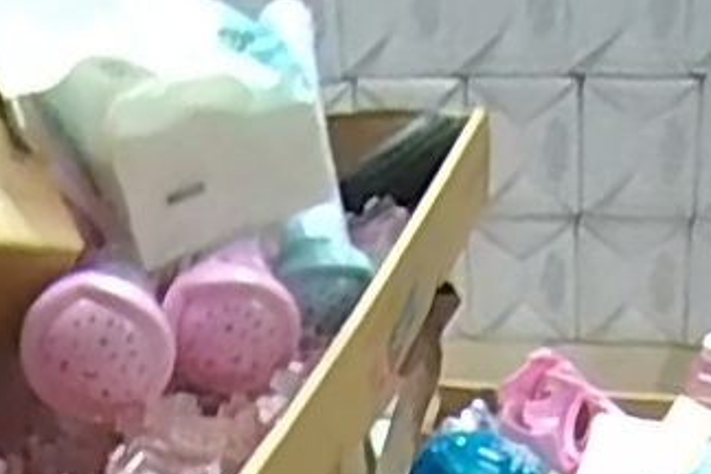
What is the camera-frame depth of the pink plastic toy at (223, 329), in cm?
54.2
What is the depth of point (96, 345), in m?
0.487
